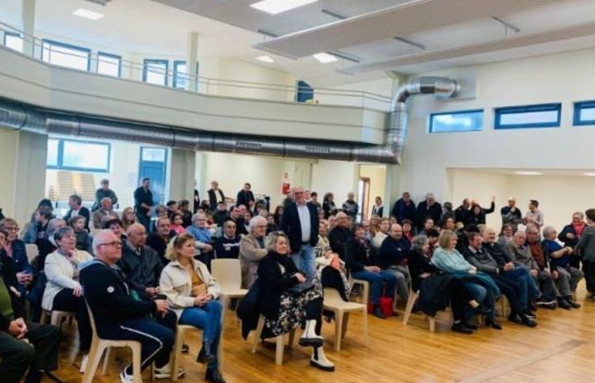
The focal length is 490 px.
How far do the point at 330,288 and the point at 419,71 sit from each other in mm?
8242

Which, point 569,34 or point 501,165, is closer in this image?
point 569,34

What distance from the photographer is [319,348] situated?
3958mm

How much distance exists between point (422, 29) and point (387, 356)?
4788 millimetres

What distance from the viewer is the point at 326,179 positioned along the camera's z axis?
47.3 ft

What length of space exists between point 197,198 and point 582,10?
331 inches

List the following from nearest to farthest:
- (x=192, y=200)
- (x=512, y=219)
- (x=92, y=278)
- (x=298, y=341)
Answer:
(x=92, y=278)
(x=298, y=341)
(x=512, y=219)
(x=192, y=200)

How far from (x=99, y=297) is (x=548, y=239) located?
255 inches

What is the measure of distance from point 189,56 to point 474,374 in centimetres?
922

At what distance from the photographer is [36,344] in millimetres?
3041

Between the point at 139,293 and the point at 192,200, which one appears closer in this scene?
the point at 139,293

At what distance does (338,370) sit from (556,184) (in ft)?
30.9

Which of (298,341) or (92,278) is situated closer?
(92,278)

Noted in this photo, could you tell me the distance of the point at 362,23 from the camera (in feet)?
23.1

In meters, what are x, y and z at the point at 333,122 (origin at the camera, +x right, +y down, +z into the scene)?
(0.80, -1.55, 10.96)

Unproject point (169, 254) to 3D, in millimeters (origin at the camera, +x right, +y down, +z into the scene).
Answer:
(-972, 478, 3723)

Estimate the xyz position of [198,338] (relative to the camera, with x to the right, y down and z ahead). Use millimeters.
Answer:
(-914, 1361, 4529)

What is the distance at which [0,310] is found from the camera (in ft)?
9.29

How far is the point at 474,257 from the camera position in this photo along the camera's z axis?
593 cm

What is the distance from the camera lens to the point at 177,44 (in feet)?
41.1

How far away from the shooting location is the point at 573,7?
23.7 ft

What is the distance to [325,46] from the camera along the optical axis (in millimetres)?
8367

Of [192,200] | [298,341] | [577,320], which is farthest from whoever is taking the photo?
[192,200]
